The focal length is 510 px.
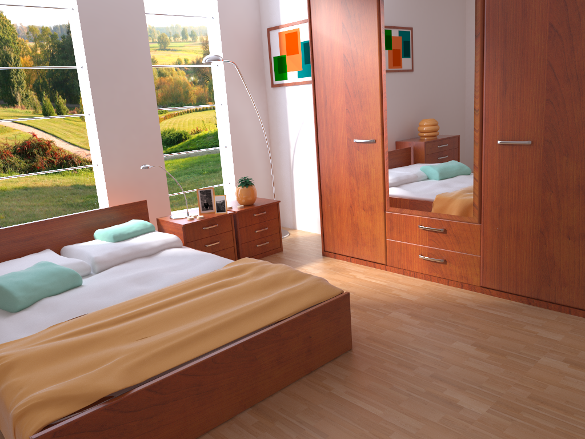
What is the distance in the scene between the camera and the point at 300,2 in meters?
4.22

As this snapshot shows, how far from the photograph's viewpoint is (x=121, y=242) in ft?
10.7

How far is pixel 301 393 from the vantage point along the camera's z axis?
2.15 m

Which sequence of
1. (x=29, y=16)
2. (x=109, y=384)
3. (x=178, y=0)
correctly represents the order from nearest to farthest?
(x=109, y=384) → (x=29, y=16) → (x=178, y=0)

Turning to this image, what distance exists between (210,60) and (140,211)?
125cm

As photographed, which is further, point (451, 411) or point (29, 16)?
point (29, 16)

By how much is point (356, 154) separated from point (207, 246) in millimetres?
1247

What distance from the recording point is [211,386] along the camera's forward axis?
6.29ft

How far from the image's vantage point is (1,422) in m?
1.79

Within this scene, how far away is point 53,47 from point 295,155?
2.90m

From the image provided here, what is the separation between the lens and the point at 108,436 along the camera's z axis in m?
1.65

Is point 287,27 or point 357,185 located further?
point 287,27

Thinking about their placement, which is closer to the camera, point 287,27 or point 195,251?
point 195,251

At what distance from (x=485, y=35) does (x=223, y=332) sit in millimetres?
2053

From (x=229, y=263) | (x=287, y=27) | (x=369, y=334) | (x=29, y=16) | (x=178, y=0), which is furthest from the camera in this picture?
(x=178, y=0)

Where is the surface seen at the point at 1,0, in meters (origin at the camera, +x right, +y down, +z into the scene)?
(-2.87, -2.16, 5.00)

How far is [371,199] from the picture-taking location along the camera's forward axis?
351 centimetres

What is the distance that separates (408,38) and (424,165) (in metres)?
0.77

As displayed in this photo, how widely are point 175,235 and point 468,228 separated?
186cm

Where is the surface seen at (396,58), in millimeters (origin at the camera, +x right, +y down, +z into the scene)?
(643, -992, 3124)

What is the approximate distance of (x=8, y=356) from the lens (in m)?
1.90

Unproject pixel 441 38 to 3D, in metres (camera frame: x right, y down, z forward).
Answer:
(0.85, -1.03, 2.88)

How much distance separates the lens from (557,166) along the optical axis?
2.58 m
